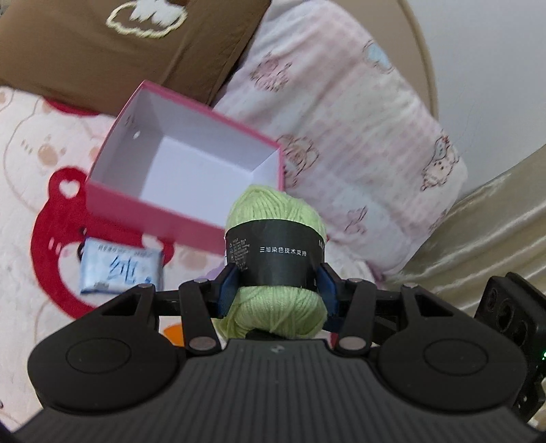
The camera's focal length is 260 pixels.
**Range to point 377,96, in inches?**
From where the picture was taken, point 377,96 is about 16.7 inches away.

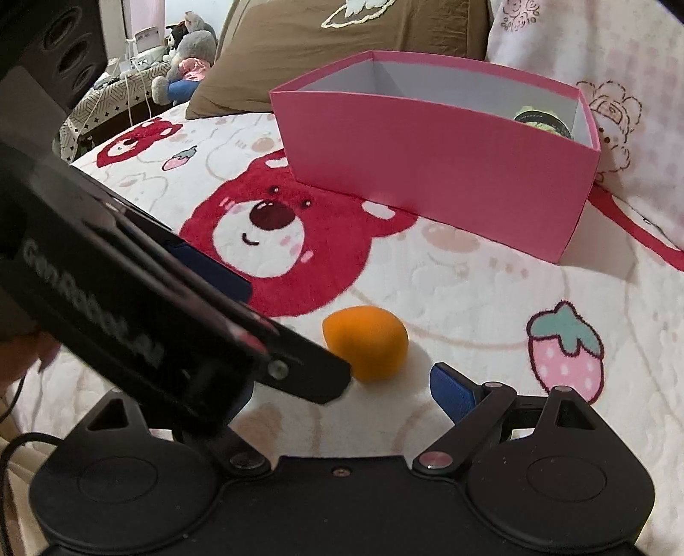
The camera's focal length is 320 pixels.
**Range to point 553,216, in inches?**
From where the picture was taken, point 553,216 is about 7.6 inches away.

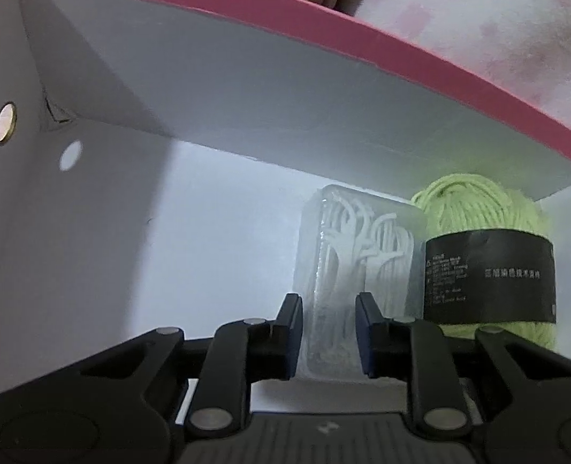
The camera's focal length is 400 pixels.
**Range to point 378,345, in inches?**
From where the picture was taken, point 378,345 is about 4.0 inches away.

